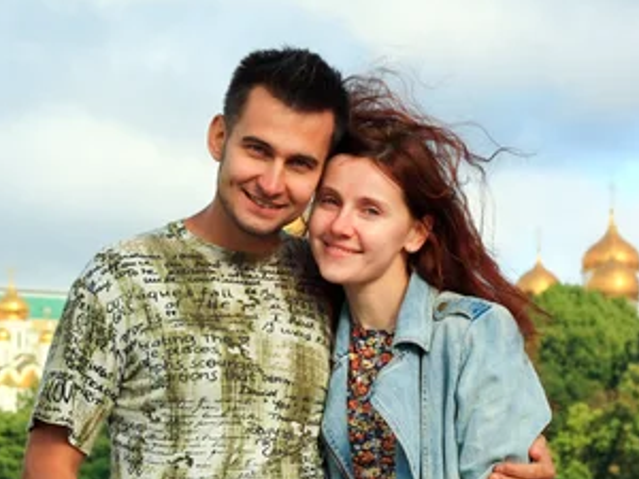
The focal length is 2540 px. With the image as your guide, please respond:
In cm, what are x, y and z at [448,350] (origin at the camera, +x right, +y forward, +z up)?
(22, 444, -19)

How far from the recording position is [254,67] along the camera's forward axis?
14.7ft

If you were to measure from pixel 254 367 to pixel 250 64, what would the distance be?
54cm

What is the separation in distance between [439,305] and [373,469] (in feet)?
1.08

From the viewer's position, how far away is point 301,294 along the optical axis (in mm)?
4531

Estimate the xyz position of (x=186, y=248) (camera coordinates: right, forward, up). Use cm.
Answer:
(-23, 448, -1)

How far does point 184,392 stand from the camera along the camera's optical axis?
14.2ft

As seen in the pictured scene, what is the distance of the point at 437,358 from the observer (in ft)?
14.6

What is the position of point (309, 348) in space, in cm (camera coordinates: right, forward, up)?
(-2, 446, -19)

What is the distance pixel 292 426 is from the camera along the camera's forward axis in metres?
4.39

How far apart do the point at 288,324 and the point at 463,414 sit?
344mm

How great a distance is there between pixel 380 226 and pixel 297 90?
0.29 meters

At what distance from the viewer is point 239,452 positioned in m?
4.32

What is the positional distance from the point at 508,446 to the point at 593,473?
3928 centimetres

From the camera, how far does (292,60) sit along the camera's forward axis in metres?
4.49

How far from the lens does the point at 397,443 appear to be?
4391 millimetres

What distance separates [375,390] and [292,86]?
0.55m

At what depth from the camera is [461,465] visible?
14.4 ft
